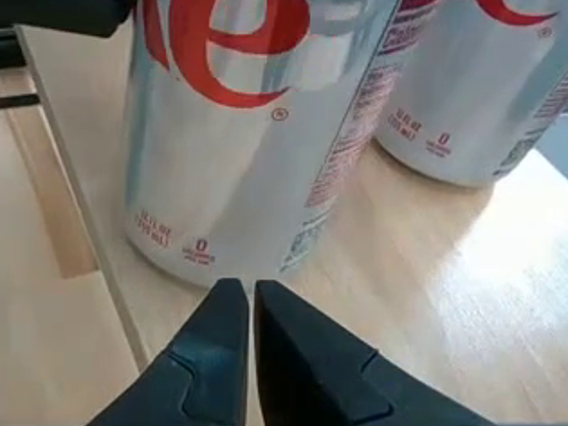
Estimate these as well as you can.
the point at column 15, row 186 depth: 356 millimetres
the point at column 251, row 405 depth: 150 millimetres
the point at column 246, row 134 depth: 127 millimetres
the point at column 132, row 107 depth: 140 millimetres
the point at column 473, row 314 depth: 194 millimetres
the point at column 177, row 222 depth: 152 millimetres
